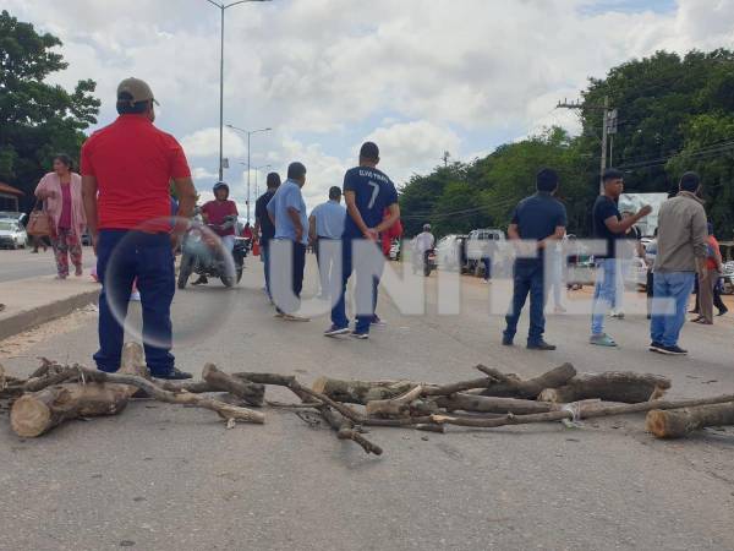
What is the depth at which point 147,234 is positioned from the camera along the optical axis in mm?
4313

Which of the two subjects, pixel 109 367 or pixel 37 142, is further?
pixel 37 142

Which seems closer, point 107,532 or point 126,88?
point 107,532

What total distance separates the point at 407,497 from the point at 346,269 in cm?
434

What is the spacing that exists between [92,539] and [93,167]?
2.62 meters

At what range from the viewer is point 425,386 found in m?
4.03

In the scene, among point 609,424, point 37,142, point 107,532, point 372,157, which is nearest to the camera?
point 107,532

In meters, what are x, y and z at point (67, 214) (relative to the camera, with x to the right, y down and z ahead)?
(-4.12, -0.83, 9.73)

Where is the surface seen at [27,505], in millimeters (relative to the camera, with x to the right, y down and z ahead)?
(-1250, 846, 2608)

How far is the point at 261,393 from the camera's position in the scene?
3.97 meters

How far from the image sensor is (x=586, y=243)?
9.38 metres

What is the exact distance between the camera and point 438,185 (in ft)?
257

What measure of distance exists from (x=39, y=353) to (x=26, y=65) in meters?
40.7

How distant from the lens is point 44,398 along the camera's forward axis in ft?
10.9

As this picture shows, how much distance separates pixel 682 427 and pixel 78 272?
32.8ft

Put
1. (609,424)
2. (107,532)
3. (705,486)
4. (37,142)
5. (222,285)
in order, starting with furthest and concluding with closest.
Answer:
(37,142) → (222,285) → (609,424) → (705,486) → (107,532)

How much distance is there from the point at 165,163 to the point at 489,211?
49964mm

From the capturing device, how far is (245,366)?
5307mm

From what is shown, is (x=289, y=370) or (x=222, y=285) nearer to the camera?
(x=289, y=370)

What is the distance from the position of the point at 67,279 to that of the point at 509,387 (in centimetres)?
849

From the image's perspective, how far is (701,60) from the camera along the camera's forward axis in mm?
42881

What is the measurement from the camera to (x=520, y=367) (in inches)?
224

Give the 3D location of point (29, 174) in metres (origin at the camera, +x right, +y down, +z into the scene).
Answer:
(-19.99, -5.99, 42.01)
